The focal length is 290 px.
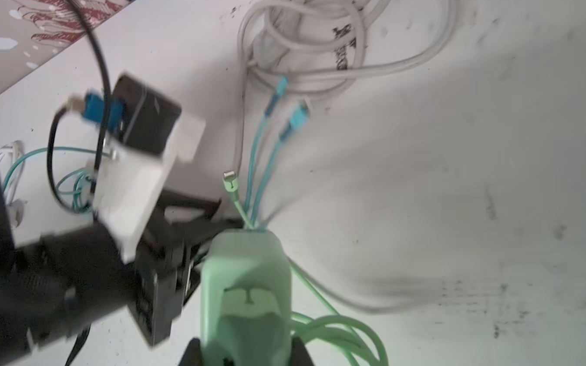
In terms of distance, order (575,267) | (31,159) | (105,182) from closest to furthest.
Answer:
(105,182)
(575,267)
(31,159)

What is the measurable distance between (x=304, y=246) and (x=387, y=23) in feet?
0.610

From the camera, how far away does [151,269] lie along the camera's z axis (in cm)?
16.1

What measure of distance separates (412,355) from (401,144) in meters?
0.133

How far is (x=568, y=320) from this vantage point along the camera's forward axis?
0.182 metres

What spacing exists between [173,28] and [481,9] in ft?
1.065

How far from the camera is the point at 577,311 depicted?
182 millimetres

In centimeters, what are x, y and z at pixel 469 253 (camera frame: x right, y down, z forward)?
(10.7, 4.2, 20.3)

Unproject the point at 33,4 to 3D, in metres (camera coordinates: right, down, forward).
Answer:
(-0.439, -0.285, 0.431)

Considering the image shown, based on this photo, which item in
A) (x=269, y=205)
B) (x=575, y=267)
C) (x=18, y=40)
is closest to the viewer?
(x=575, y=267)

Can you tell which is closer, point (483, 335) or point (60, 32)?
point (483, 335)

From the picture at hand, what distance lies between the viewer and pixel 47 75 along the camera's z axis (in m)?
0.467

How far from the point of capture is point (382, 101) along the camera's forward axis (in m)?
0.246

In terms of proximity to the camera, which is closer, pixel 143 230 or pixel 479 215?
pixel 143 230

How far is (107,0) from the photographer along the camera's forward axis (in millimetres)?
450

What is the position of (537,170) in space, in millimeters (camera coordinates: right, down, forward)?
(144, -7, 203)

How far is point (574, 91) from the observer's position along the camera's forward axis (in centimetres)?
20.8

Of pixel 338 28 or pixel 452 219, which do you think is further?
pixel 338 28

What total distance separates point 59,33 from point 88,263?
550 mm

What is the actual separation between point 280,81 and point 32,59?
587 millimetres

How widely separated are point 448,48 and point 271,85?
142 mm

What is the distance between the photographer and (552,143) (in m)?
0.204

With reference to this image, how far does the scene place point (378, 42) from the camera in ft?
0.850
